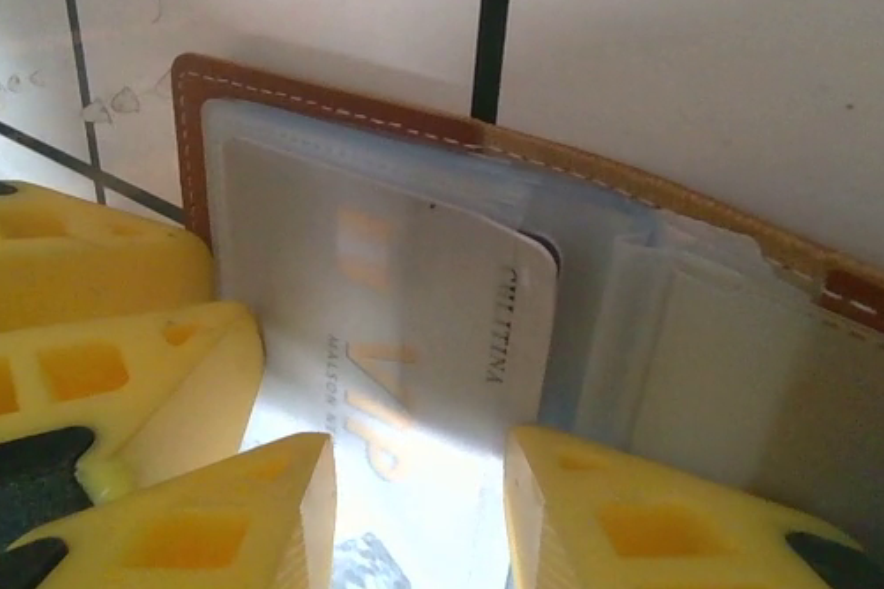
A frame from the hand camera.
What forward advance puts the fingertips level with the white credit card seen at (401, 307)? Approximately 10 mm.
